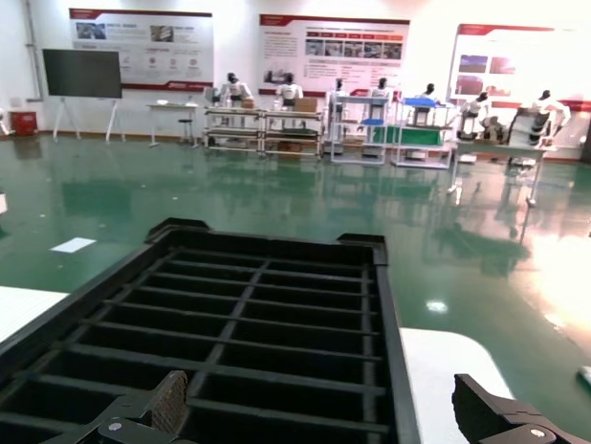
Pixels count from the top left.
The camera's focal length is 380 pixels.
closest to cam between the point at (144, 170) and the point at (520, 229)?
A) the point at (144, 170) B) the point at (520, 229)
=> B) the point at (520, 229)
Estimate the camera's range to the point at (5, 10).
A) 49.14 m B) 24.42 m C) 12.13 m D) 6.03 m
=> D) 6.03 m
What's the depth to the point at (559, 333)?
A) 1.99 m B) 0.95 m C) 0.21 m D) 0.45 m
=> A) 1.99 m
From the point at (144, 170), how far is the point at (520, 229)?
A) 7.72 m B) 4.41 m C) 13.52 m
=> B) 4.41 m
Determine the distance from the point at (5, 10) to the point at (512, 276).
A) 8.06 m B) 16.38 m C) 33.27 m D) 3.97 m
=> A) 8.06 m
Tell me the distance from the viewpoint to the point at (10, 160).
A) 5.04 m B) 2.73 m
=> A) 5.04 m
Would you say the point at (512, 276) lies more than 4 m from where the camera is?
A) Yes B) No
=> B) No
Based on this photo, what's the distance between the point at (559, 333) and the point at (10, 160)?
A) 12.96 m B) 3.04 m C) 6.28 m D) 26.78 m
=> C) 6.28 m
